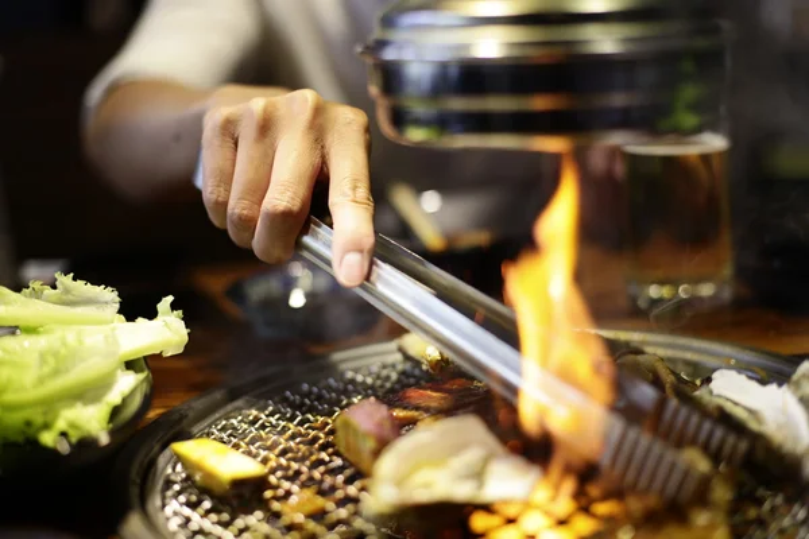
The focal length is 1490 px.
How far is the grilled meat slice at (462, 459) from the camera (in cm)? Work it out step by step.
Opposite edges: (361, 495), (540, 475)
True span ≈ 5.9 cm
Span in pixels = √((540 - 361)² + (495 - 475)²) = 180 px
Distance = focal length · true span / span in pixels = 1490 · 5.9 / 180 = 48.8 cm
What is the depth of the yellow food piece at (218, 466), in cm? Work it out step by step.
Opposite edges: (175, 442), (252, 480)
True span ≈ 3.0 cm
Span in pixels = √((252 - 175)² + (480 - 442)²) = 86 px
Distance = focal length · true span / span in pixels = 1490 · 3.0 / 86 = 52.0 cm
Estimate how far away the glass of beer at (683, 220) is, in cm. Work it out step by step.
Opposite edges: (674, 138), (682, 298)
True span ≈ 7.9 cm
Span in pixels = √((682 - 674)² + (298 - 138)²) = 160 px
Distance = focal length · true span / span in pixels = 1490 · 7.9 / 160 = 73.6 cm
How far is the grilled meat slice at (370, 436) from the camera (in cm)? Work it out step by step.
Opposite edges: (384, 403), (344, 457)
True span ≈ 2.4 cm
Span in pixels = √((384 - 344)² + (457 - 403)²) = 67 px
Distance = focal length · true span / span in pixels = 1490 · 2.4 / 67 = 53.4 cm
